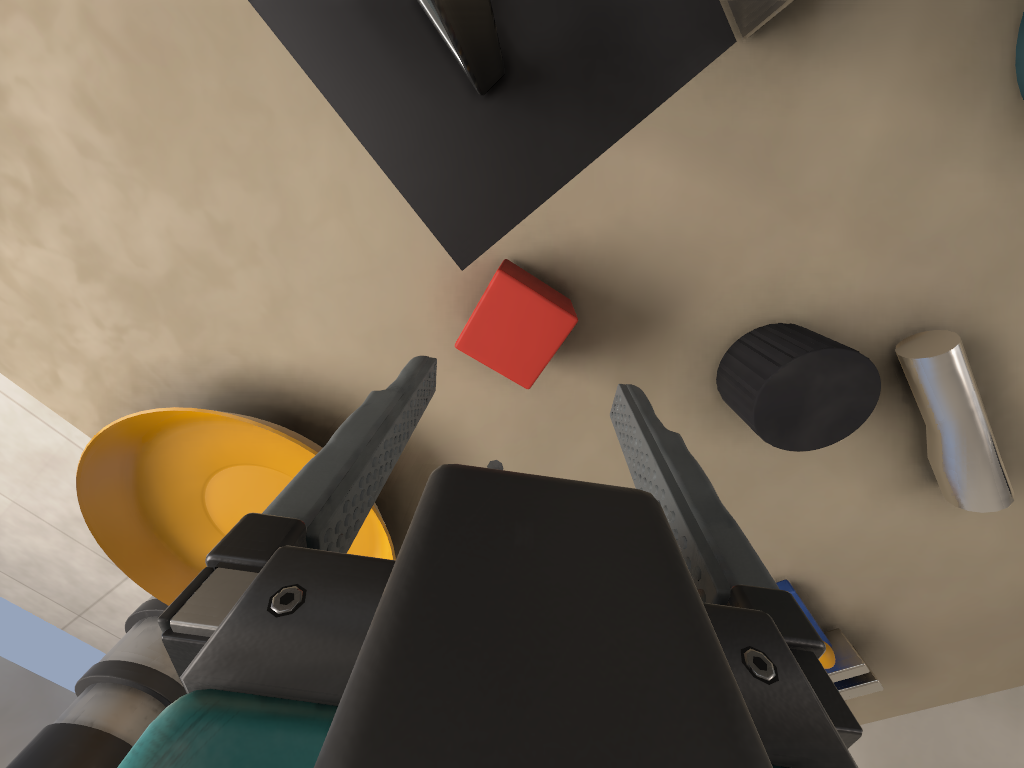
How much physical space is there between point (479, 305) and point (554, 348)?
4.8 centimetres

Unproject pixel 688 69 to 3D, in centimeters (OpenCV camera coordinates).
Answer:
(9.2, -16.4, 19.4)

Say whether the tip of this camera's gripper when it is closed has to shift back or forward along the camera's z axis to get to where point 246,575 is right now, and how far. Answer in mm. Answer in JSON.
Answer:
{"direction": "back", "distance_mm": 105}

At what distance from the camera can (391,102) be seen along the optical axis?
0.21 m

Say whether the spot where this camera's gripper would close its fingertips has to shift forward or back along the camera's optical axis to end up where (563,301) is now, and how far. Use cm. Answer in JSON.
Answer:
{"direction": "forward", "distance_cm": 5.5}

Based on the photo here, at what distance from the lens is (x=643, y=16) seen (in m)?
0.19

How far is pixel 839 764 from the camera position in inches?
1.71

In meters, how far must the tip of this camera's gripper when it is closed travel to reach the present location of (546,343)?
0.05

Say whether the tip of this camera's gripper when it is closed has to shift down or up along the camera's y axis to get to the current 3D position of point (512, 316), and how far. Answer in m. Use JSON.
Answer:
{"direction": "up", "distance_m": 0.038}

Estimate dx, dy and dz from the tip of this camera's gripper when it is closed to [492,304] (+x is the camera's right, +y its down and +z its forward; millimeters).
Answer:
(-17, -45, 33)

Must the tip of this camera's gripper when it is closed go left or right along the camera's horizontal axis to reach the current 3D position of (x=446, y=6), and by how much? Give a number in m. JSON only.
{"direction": "left", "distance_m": 0.026}

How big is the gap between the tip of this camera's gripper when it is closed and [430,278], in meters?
0.12

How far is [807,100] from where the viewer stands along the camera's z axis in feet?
0.65

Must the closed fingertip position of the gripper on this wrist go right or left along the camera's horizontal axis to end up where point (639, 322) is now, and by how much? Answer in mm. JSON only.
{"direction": "right", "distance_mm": 81}

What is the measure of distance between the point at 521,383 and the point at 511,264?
7.4 cm

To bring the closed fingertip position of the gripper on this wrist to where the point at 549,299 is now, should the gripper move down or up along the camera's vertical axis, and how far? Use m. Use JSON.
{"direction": "up", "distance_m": 0.047}

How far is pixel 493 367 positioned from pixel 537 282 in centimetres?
6.0

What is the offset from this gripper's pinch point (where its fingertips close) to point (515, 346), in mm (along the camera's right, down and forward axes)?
(-4, -23, 43)

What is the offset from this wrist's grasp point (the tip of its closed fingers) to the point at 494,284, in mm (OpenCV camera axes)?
(-15, -54, 29)

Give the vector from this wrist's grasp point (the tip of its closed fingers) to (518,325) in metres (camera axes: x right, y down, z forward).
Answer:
(-0.002, -0.034, 0.037)
